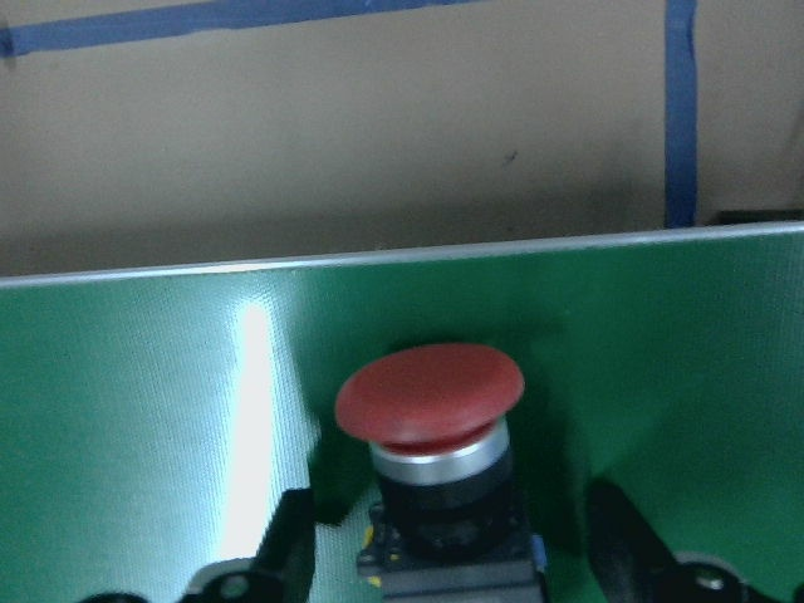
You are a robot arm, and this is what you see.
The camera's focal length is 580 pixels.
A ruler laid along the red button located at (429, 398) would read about 41 millimeters.
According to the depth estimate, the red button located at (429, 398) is 119 millimeters from the camera.
